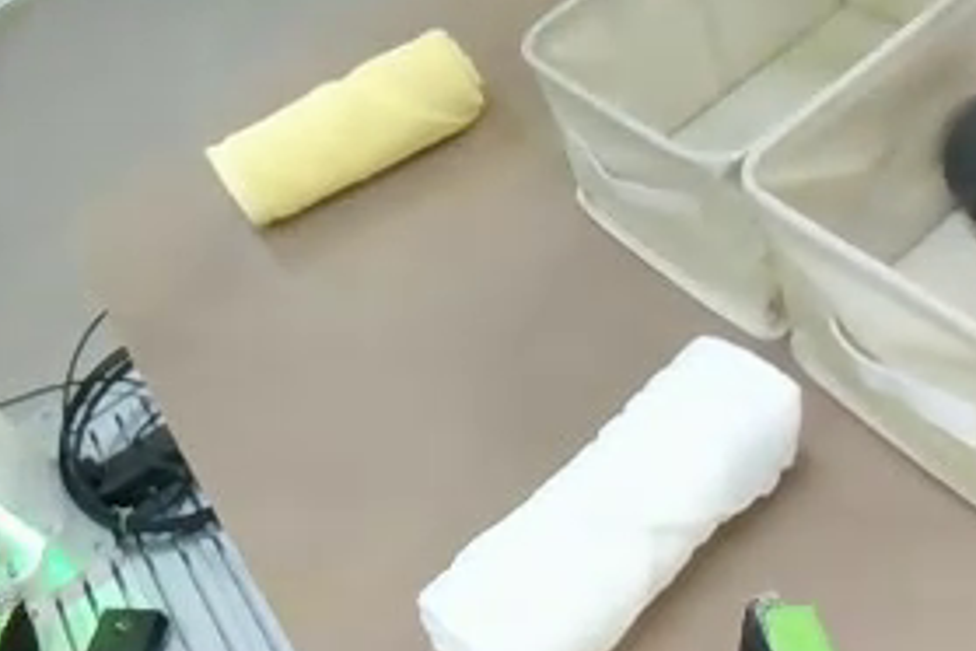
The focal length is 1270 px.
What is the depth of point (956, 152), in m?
0.692
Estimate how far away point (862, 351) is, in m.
0.601
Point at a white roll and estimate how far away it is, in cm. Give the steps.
Pixel: (547, 593)
Edge pixels: (563, 465), (674, 577)
Size in pixels = √((674 - 563)² + (577 - 465)²) = 158 px
Real size ≈ 8.0 cm
Distance from the camera = focal length × real size / size in pixels = 1270 × 8.0 / 158 = 64.3 cm
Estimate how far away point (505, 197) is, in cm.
93.2
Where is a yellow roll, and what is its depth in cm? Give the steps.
Pixel: (414, 96)
Edge pixels: (233, 192), (471, 66)
Size in pixels = √((471 - 233)² + (192 - 66)²) = 269 px
Real size ≈ 20.8 cm
Distance from the camera = focal length × real size / size in pixels = 1270 × 20.8 / 269 = 98.2 cm
